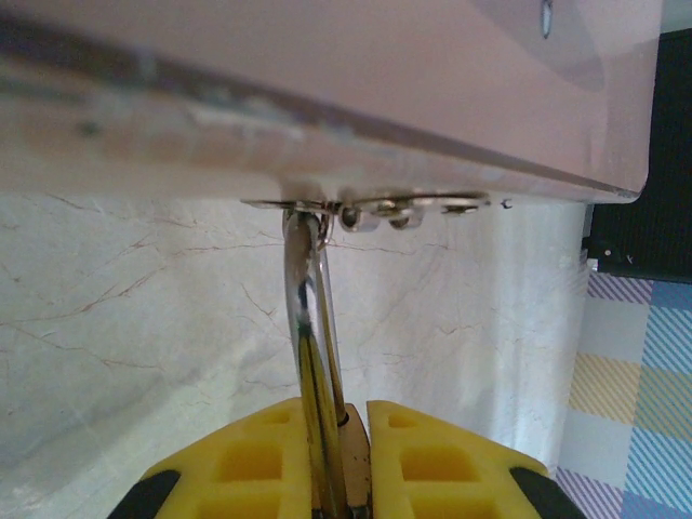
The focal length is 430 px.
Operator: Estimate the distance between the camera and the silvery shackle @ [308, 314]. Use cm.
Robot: The distance between the camera and the silvery shackle @ [308, 314] comes out to 6.6 centimeters.
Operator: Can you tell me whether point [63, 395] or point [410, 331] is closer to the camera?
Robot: Between point [63, 395] and point [410, 331], the one closer to the camera is point [63, 395].
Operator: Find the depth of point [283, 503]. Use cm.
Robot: Point [283, 503] appears at a camera distance of 5.5 centimeters.
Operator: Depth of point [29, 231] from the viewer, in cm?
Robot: The camera sees point [29, 231] at a depth of 8.7 centimeters.
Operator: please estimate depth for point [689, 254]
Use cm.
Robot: The camera is separated from point [689, 254] by 46.8 centimeters.
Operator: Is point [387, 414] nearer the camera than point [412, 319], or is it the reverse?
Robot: Comparing point [387, 414] and point [412, 319], the smaller distance from the camera belongs to point [387, 414].
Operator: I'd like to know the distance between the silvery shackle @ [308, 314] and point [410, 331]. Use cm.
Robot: The straight-line distance between the silvery shackle @ [308, 314] and point [410, 331] is 15.9 centimeters.
